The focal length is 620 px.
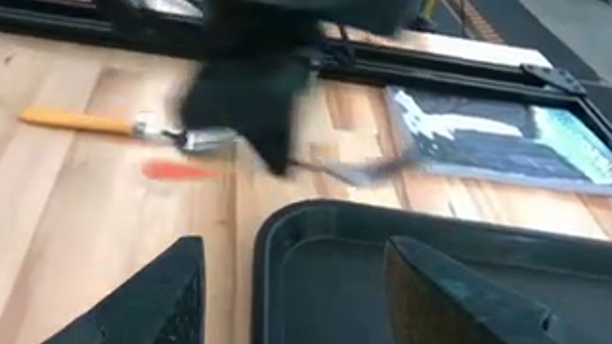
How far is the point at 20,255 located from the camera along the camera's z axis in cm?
38.6

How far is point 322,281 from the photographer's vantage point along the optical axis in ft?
1.409

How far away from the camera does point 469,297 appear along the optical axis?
0.083 m

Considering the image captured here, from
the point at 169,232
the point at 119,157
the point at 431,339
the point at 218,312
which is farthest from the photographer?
the point at 119,157

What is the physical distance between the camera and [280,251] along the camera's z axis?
437 millimetres

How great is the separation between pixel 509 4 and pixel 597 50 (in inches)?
23.30

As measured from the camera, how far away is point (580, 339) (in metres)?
0.071

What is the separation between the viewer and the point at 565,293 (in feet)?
1.576

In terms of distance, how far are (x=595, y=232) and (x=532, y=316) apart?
1.723 ft

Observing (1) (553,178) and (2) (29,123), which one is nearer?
(2) (29,123)

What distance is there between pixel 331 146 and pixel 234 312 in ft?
0.742

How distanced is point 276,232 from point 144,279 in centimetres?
35.3

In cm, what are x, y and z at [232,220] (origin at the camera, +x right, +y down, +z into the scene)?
(-5.6, 3.6, 46.3)

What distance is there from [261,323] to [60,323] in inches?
4.65

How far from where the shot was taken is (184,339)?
83 mm

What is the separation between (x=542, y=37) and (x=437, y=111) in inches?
118.44

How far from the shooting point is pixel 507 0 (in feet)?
12.460

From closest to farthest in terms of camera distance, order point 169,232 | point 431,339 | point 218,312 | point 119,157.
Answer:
point 431,339
point 218,312
point 169,232
point 119,157

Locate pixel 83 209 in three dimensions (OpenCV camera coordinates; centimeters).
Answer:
(-16.1, 2.7, 43.4)

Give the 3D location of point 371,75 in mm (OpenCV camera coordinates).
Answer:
(70, -106, 689)

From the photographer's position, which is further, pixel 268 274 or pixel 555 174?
pixel 555 174

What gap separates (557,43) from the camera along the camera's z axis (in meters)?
3.370

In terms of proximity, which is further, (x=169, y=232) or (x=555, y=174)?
(x=555, y=174)
